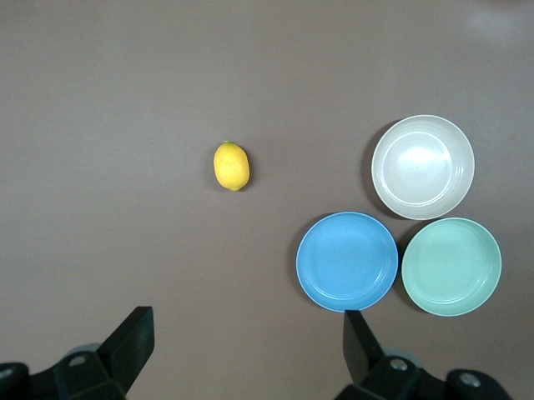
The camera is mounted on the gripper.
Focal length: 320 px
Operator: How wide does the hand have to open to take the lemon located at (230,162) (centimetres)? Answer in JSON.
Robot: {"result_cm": 6.1}
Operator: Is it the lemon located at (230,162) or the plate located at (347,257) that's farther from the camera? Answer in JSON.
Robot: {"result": "plate"}
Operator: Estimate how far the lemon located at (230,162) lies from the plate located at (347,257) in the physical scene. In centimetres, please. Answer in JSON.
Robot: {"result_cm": 29.5}
